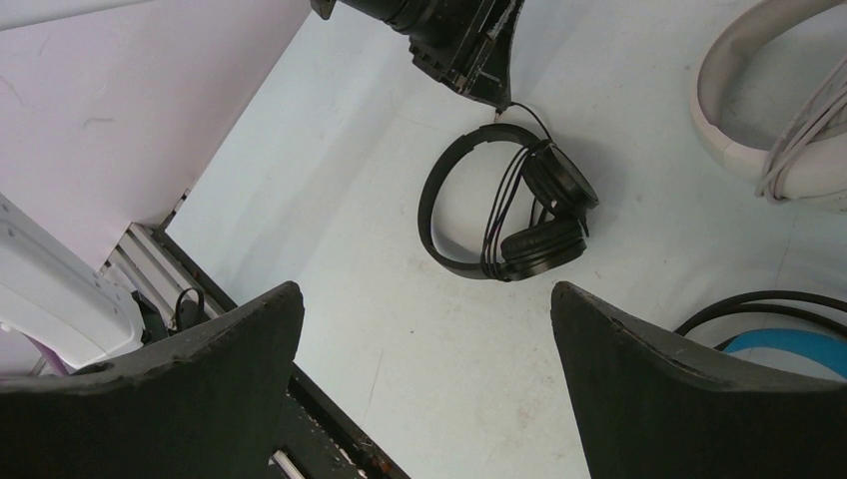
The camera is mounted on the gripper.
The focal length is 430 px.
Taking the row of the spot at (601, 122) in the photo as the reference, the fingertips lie below it.
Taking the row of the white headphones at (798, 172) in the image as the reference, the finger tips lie below it.
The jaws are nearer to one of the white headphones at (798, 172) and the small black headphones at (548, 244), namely the small black headphones.
